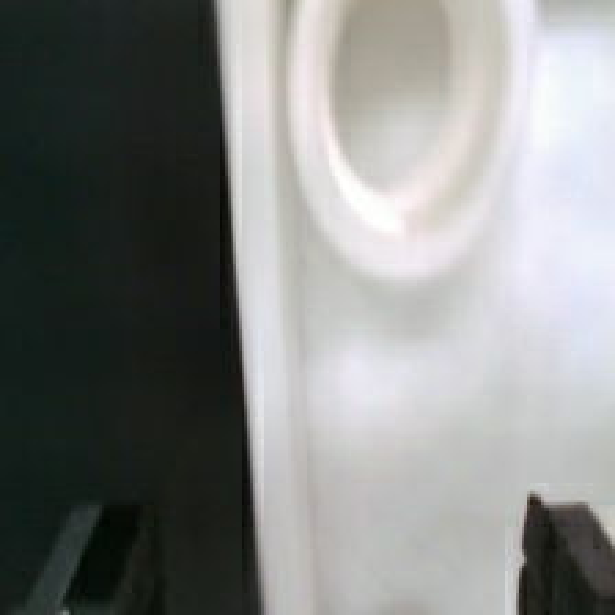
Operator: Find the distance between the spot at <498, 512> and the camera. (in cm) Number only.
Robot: 9.7
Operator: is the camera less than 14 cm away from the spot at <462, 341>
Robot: yes
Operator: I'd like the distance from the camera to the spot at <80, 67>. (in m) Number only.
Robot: 0.083
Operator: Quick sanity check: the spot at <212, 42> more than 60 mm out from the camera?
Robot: yes
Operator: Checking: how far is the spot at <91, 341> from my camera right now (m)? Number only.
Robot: 0.088
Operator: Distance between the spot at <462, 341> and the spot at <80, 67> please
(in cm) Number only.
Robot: 8.2
